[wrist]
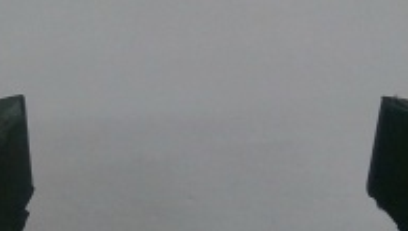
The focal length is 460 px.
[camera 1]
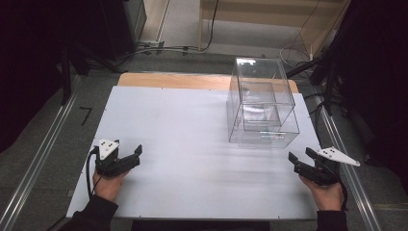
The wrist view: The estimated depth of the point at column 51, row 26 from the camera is 21.4 centimeters.
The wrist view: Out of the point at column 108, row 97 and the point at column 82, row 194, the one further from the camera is the point at column 108, row 97.
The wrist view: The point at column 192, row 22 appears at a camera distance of 23.0 centimeters.
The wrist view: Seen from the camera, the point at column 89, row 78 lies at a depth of 19.4 centimeters.
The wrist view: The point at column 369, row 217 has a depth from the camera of 16.8 centimeters.
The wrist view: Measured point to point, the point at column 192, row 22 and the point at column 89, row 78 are 6.4 centimeters apart.
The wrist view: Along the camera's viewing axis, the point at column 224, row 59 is 21.4 centimeters out.
